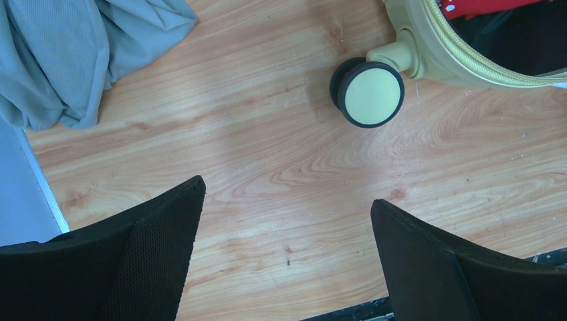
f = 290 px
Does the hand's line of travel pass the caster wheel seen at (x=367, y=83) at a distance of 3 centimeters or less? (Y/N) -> N
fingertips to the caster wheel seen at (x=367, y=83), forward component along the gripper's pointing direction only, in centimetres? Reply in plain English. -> 11.6 centimeters along the approach axis.
